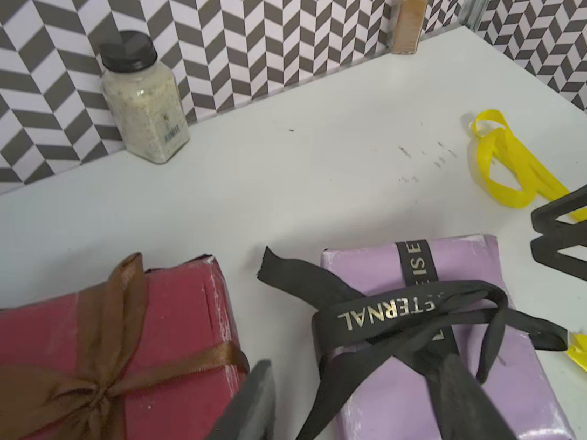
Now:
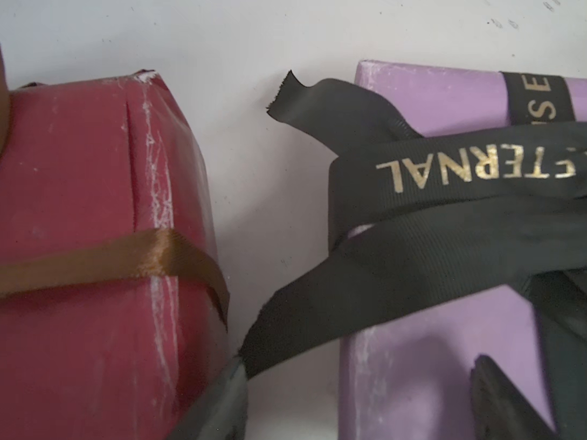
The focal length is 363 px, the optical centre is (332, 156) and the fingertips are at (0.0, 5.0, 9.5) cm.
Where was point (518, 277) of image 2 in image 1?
[407, 356]
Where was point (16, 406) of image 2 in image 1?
[171, 432]
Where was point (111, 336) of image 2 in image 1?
[210, 396]
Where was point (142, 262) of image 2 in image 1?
[219, 359]
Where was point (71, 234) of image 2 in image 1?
[184, 348]
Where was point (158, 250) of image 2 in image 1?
[226, 352]
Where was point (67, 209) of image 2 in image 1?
[180, 336]
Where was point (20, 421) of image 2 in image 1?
[174, 439]
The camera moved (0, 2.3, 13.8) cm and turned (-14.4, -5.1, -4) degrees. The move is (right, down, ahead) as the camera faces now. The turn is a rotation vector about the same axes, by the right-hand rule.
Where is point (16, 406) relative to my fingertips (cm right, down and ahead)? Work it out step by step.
In image 1: (171, 432)
Lens distortion: small
With the camera's turn undone = (171, 432) rotated by (14.4, 5.1, 4) degrees = (214, 294)
Disparity in x = 214 - 16 = 198 px
Pixels from centre = 214 - 332 = -118 px
Depth = (focal length · move right - pixels from centre · move ahead) / disparity = (363 · 0 - (-118) · 13.8) / 198 = (0 - (-1628.4)) / 198 = 1628.4 / 198 = 8.2 cm
Right of the camera ≈ -7.3 cm
Down from the camera ≈ 5.3 cm
Offset = (right, down, depth) - fingertips = (-7.3, 5.3, 8.2) - (0.0, 5.0, 9.5) = (-7.3, 0.3, -1.3) cm
Between the fingers? no
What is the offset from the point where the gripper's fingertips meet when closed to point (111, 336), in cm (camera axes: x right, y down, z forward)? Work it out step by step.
In image 1: (210, 396)
Lens distortion: small
With the camera's turn undone = (210, 396) rotated by (14.4, 5.1, 4) degrees = (246, 271)
Disparity in x = 246 - 111 = 135 px
Pixels from centre = 246 - 332 = -86 px
Depth = (focal length · move right - pixels from centre · move ahead) / disparity = (363 · 0 - (-86) · 13.8) / 135 = (0 - (-1186.8)) / 135 = 1186.8 / 135 = 8.8 cm
Right of the camera ≈ -5.4 cm
Down from the camera ≈ 4.1 cm
Offset = (right, down, depth) - fingertips = (-5.4, 4.1, 8.8) - (0.0, 5.0, 9.5) = (-5.4, -0.9, -0.7) cm
Between the fingers? no
